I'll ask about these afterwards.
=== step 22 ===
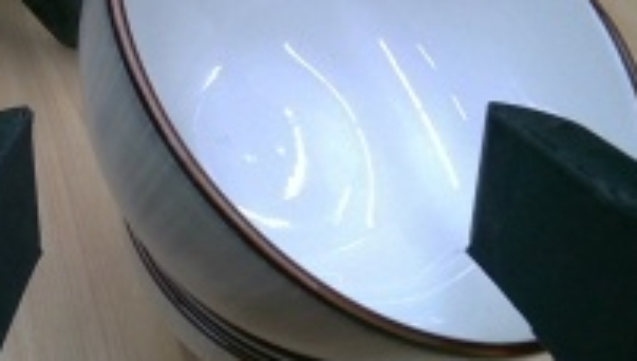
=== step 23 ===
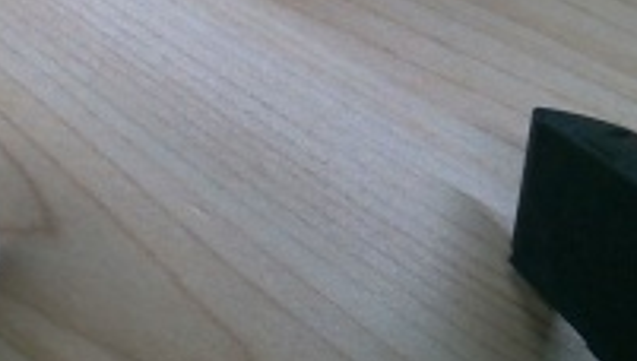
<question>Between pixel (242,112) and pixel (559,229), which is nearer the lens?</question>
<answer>Pixel (559,229)</answer>
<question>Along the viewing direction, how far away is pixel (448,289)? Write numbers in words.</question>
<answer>Eleven centimetres</answer>
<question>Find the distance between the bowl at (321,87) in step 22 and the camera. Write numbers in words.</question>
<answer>Eighteen centimetres</answer>
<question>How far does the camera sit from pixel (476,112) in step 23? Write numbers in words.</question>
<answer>Twelve centimetres</answer>
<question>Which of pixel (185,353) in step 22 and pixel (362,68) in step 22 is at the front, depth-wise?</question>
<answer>Pixel (362,68) in step 22</answer>
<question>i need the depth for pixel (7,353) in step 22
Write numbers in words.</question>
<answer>Nineteen centimetres</answer>
